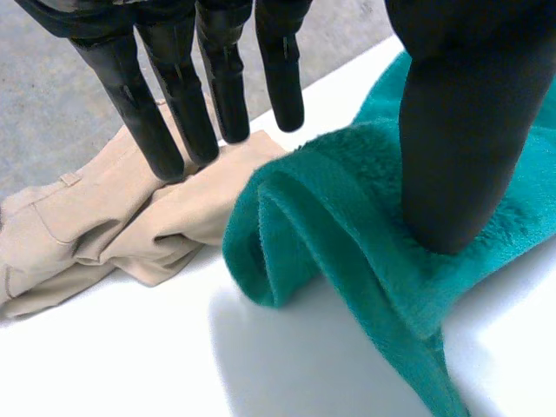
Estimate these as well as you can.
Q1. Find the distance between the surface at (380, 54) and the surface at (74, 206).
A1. 53.4 cm

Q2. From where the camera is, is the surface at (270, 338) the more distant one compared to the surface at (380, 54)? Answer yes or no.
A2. No

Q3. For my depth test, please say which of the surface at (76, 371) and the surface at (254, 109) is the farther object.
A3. The surface at (254, 109)

